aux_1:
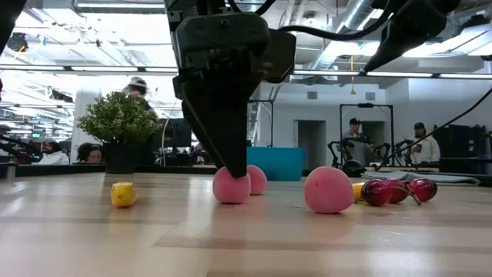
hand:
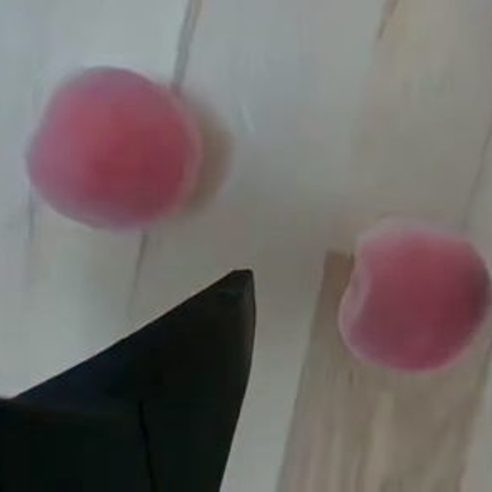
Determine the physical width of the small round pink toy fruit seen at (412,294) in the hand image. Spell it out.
three centimetres

